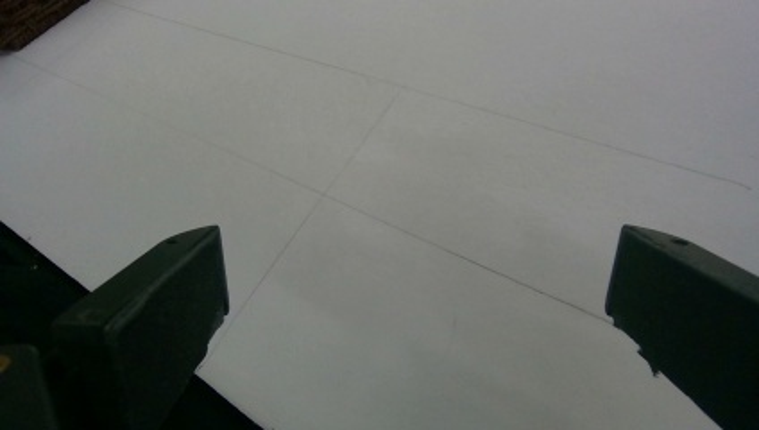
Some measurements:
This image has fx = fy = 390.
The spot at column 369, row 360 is 0 inches above the tabletop.
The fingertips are 3 inches off the tabletop.
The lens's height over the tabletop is 7 inches.
